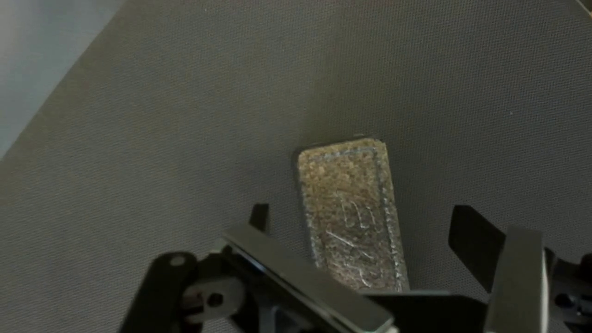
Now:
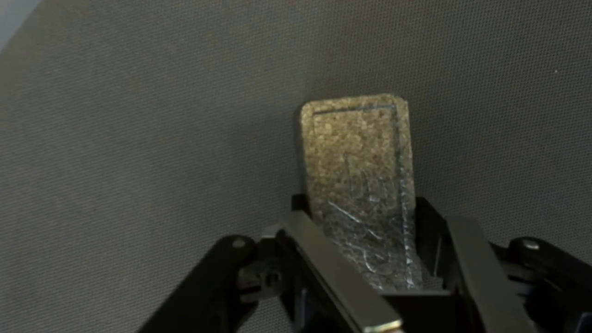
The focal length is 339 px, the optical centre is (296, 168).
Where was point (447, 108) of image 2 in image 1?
[421, 146]
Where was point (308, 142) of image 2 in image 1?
[306, 184]
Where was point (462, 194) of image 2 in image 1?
[437, 219]
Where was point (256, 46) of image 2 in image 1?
[258, 100]
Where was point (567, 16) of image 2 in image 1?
[518, 67]
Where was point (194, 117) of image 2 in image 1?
[207, 161]
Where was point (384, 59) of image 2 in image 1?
[366, 107]
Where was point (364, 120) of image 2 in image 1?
[351, 161]
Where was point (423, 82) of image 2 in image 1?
[400, 125]
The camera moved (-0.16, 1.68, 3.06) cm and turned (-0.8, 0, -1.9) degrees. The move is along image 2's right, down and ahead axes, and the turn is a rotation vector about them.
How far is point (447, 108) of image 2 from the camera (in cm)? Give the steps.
Same point in image 1: (421, 146)
Lens distortion: small
With the camera's turn undone = (421, 146) rotated by (0.8, 0, 1.9) degrees = (422, 145)
Shift in y = 145 - 108 = 37 px
Pixels from centre = 145 - 168 = -23 px
Depth = (focal length * move down - pixels from centre * move ahead) / shift = (339 * 1.68 - (-23) * 3.06) / 37 = (569.52 - (-70.38)) / 37 = 639.9 / 37 = 17.3 cm
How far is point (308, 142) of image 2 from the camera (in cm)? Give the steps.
Same point in image 1: (306, 184)
Lens distortion: small
With the camera's turn undone = (306, 184) rotated by (0.8, 0, 1.9) degrees = (306, 180)
Shift in y = 180 - 142 = 38 px
Pixels from centre = 180 - 168 = 12 px
Depth = (focal length * move down - pixels from centre * move ahead) / shift = (339 * 1.68 - 12 * 3.06) / 38 = (569.52 - 36.72) / 38 = 532.8 / 38 = 14.0 cm
